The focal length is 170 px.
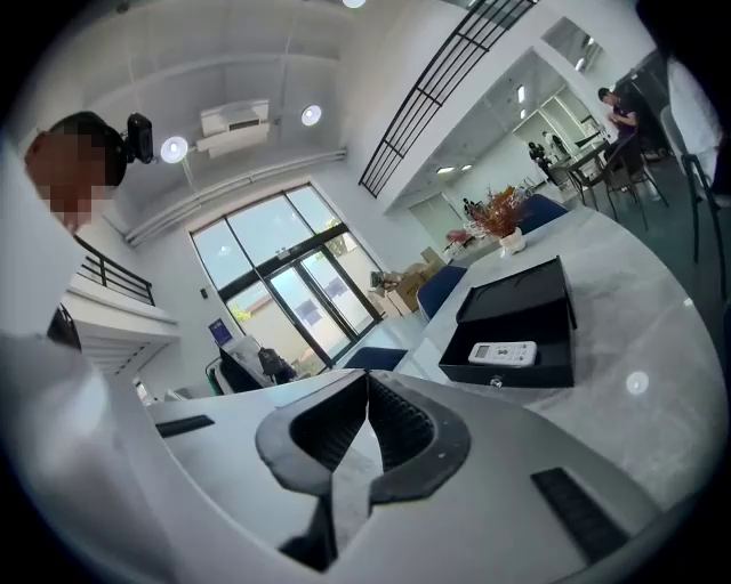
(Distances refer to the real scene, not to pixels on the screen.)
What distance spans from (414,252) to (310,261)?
2.792 meters

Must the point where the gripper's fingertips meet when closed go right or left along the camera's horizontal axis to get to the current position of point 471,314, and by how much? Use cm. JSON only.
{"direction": "right", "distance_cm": 24.9}

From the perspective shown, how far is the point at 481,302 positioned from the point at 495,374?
7.35 inches

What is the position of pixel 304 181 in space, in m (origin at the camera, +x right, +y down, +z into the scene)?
(-1.796, -3.045, 4.340)

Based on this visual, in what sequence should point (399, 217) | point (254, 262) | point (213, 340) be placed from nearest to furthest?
point (213, 340)
point (254, 262)
point (399, 217)

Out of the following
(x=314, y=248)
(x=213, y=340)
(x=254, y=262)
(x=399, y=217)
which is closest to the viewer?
(x=213, y=340)

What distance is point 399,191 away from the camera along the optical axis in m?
4.146

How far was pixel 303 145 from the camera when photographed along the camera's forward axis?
390.9cm

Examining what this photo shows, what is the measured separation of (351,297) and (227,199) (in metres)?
3.826

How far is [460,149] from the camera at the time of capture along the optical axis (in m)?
3.244

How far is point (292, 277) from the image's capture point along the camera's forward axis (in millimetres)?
3668

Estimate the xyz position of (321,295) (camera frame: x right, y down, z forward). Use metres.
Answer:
(-1.021, 0.173, 3.788)

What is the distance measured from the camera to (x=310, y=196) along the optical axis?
4.368 meters

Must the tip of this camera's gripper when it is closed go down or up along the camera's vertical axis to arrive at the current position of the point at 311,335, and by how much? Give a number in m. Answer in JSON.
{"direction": "down", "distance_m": 0.966}

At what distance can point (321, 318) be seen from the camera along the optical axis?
3.692m

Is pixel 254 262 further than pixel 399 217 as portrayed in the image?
No

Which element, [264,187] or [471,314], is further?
[264,187]

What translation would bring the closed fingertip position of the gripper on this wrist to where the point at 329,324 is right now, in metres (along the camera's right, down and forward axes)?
(-0.825, 0.748, 3.618)

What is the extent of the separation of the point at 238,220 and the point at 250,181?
100.4 cm

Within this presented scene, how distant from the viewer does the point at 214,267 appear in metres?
3.009

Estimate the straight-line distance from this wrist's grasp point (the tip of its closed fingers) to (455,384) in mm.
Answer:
307

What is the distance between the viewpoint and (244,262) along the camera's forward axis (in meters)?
3.309

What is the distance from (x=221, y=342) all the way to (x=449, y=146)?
616.4 cm

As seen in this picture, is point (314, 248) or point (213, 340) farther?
point (314, 248)

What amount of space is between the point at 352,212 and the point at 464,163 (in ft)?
11.984

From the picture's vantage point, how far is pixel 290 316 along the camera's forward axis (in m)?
3.459

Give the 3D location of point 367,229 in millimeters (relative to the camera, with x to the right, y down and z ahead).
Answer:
(-2, -1528, 4385)
